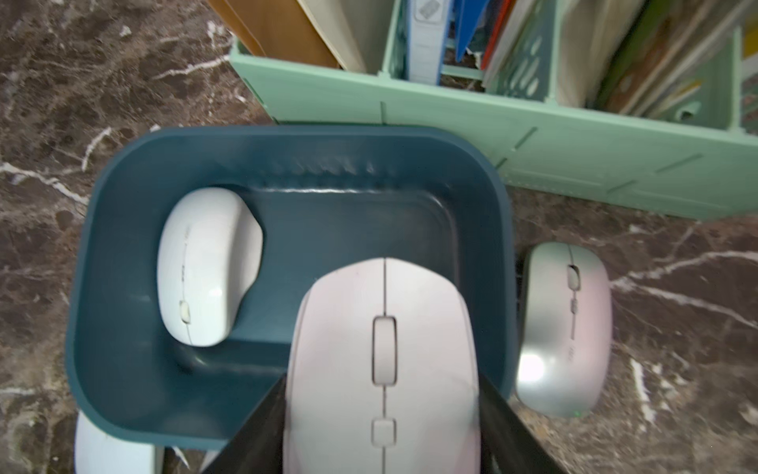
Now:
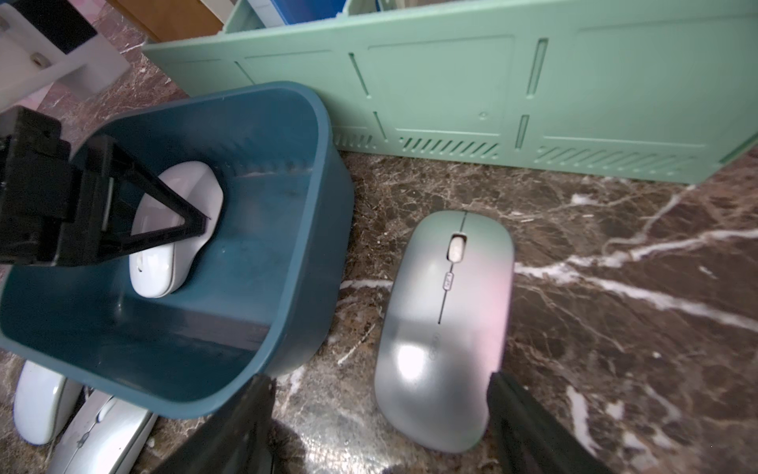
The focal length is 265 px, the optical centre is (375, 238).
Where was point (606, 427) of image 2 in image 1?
[652, 379]
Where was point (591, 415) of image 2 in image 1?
[645, 374]
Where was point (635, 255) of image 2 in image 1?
[667, 270]
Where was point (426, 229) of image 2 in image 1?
[543, 259]
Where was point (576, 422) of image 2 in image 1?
[636, 379]
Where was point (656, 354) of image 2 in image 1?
[678, 333]
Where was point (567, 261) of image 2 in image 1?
[628, 275]
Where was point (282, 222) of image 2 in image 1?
[380, 247]
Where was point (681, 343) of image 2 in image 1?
[690, 324]
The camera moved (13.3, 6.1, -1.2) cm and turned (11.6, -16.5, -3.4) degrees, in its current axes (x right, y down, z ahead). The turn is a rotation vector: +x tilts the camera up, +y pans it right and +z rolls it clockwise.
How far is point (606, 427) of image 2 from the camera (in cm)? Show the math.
In image 1: (652, 379)
Lens distortion: small, but non-square pixels can throw off triangulation
Estimated depth ≈ 11.4 cm
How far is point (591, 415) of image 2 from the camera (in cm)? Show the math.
In image 1: (645, 374)
Lens distortion: small, but non-square pixels can throw off triangulation
Estimated depth ≈ 11.7 cm
